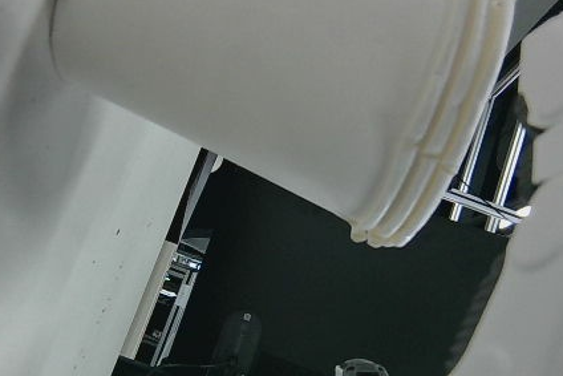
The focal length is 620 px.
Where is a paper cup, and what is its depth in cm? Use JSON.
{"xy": [267, 79], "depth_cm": 16.2}
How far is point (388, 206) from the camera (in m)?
0.17
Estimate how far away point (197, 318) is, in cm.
69.7
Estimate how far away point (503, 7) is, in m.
0.15
